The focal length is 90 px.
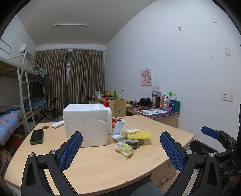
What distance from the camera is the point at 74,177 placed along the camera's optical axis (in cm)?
17.9

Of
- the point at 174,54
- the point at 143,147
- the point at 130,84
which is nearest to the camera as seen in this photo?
the point at 143,147

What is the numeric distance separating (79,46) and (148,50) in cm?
320.1

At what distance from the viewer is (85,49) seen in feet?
10.792

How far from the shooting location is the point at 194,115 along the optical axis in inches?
35.41

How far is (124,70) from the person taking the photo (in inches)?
93.54

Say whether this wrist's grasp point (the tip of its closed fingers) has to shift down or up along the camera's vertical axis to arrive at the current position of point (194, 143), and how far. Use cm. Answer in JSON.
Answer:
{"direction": "down", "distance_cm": 2.4}

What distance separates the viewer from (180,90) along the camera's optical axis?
1085 mm

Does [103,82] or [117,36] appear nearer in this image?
[117,36]

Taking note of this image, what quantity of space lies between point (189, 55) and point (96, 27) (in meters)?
2.950

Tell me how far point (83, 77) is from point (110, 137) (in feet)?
11.831

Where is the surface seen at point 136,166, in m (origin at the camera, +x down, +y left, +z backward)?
(0.201, -0.050, -0.254)

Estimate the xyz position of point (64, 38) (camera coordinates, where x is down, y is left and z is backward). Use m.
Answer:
(-2.659, 2.269, -2.498)

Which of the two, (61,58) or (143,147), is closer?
(143,147)

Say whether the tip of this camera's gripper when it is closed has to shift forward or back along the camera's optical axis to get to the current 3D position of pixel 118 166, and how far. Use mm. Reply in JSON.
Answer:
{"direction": "forward", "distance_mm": 121}

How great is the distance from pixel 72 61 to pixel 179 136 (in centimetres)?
406.5

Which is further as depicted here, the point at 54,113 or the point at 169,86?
the point at 54,113

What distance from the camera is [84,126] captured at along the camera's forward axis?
0.329 metres

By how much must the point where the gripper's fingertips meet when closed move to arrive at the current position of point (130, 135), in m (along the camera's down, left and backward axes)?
(0.091, -0.040, -0.244)

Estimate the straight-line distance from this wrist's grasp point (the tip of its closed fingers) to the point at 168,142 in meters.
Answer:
0.070

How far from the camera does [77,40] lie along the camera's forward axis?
2.856m

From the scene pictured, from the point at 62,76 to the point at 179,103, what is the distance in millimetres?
3886

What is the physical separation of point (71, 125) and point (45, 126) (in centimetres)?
37.5

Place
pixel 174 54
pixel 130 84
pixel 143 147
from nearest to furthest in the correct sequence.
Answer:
pixel 143 147 < pixel 174 54 < pixel 130 84

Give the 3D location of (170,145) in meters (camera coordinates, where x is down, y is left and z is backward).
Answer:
(0.041, -0.051, -0.078)

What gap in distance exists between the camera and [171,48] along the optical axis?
3.576 ft

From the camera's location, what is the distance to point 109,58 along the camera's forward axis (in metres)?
3.311
